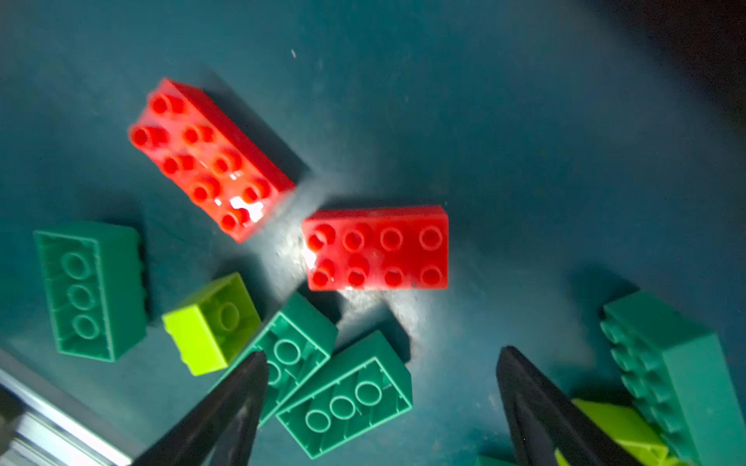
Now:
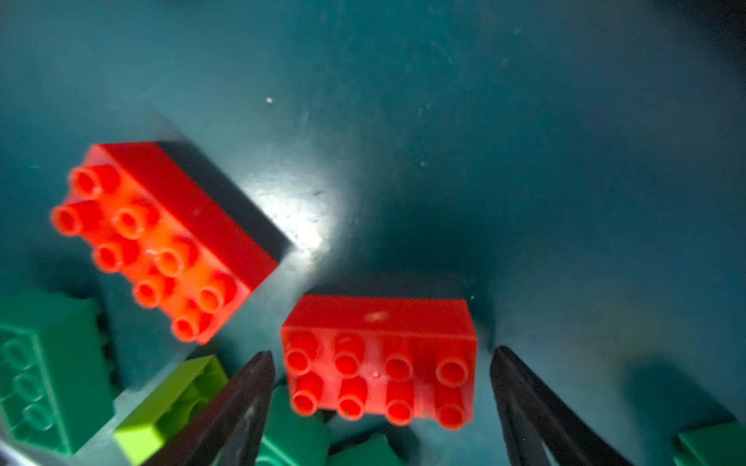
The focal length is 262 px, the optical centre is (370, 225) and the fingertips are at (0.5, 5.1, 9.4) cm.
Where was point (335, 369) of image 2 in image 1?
[345, 247]
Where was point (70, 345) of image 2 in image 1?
[120, 260]
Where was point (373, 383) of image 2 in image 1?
[373, 260]
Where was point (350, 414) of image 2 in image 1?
[356, 286]
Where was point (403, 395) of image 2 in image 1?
[396, 263]
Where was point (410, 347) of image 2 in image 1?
[399, 224]
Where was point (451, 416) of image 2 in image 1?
[431, 277]
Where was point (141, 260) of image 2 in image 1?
[197, 168]
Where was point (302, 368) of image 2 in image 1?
[320, 248]
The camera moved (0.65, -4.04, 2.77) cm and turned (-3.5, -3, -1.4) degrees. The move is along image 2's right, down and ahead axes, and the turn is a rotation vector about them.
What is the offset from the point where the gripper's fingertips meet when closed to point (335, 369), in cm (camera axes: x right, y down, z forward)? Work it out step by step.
Same point in image 1: (345, 247)
Lens distortion: small
Corrected for the turn = (345, 247) rotated by (3.5, 3, 1.4) degrees = (359, 230)
Disparity in y = 230 − 369 = -139 px
Pixels from centre = 230 − 225 = 5 px
Depth = (focal length × move down − pixels from centre × move ahead) ÷ disparity = (262 × (-4.04) − 5 × 2.77) ÷ (-139) = (-1058.48 − 13.85) ÷ (-139) = -1072.33 ÷ (-139) = 7.7 cm
Right of the camera ≈ -1.0 cm
Down from the camera ≈ 4.0 cm
Offset = (right, down, depth) − fingertips = (-1.0, 4.0, 7.7) − (0.5, 5.1, 9.4) = (-1.5, -1.1, -1.7) cm
Would the fingertips close on that exact spot? maybe
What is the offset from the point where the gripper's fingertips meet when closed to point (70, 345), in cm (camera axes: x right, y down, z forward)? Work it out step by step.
Same point in image 1: (120, 260)
Lens distortion: small
Corrected for the turn = (120, 260) rotated by (3.5, 3, 1.4) degrees = (146, 237)
Disparity in y = 237 − 345 = -108 px
Pixels from centre = 237 − 225 = 12 px
Depth = (focal length × move down − pixels from centre × move ahead) ÷ disparity = (262 × (-4.04) − 12 × 2.77) ÷ (-108) = (-1058.48 − 33.24) ÷ (-108) = -1091.72 ÷ (-108) = 10.1 cm
Right of the camera ≈ -11.6 cm
Down from the camera ≈ 4.3 cm
Offset = (right, down, depth) − fingertips = (-11.6, 4.3, 10.1) − (0.5, 5.1, 9.4) = (-12.1, -0.8, 0.7) cm
Would the fingertips close on that exact spot? no
